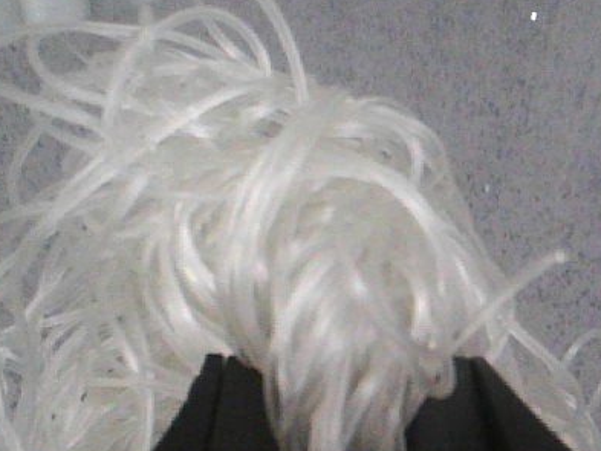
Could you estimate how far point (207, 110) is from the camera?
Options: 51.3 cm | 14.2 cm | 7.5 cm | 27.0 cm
14.2 cm
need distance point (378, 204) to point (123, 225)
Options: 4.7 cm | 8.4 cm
4.7 cm
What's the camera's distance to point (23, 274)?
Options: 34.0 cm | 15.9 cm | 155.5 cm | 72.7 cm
34.0 cm
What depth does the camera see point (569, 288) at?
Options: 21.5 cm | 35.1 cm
35.1 cm
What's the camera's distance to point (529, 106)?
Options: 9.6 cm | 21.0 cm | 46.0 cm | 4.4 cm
46.0 cm
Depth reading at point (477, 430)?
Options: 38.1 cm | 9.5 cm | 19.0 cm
9.5 cm
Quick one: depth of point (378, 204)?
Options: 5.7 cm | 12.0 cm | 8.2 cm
12.0 cm
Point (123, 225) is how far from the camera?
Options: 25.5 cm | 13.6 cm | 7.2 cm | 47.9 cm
13.6 cm
